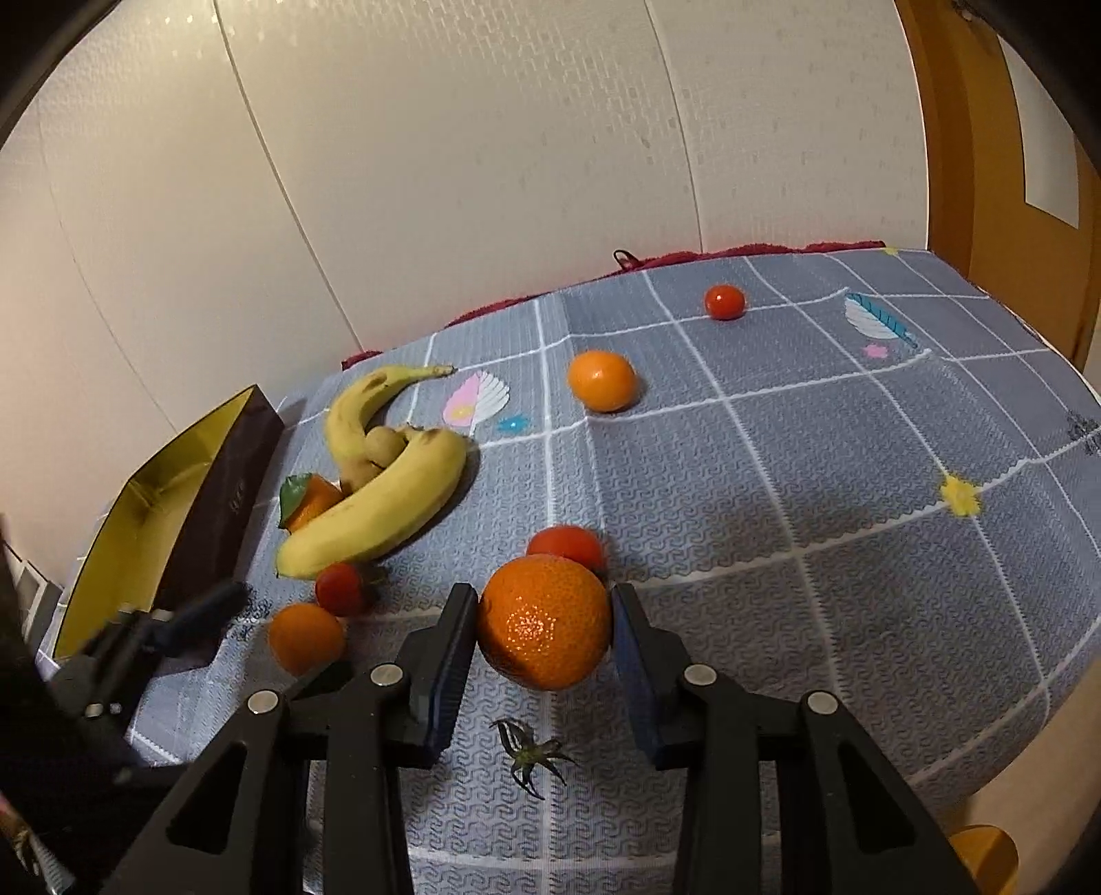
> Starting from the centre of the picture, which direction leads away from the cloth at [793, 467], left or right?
left
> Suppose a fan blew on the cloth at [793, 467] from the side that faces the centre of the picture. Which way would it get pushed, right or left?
right
